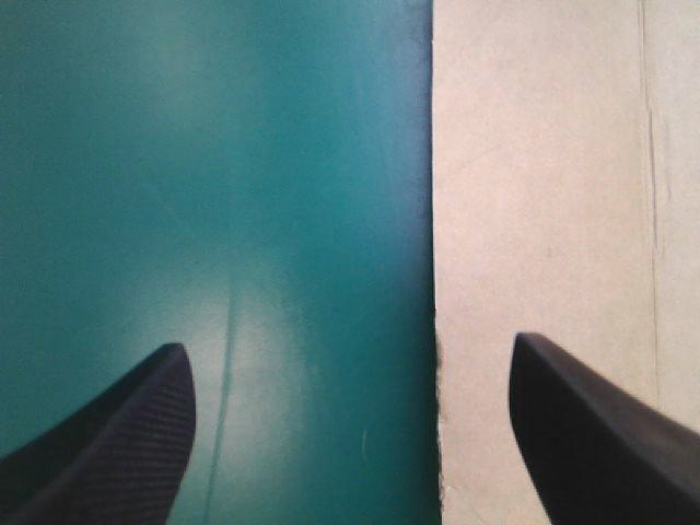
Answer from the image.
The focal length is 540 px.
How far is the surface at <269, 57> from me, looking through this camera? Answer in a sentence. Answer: It's about 26.8 cm away.
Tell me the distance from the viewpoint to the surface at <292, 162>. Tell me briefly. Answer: Estimated at 26.0 cm.
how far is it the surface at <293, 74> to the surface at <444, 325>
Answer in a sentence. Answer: I get 14.0 cm.
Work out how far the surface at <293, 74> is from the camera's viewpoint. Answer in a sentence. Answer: That's 26.5 cm.
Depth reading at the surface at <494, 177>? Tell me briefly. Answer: Close to 24.6 cm.
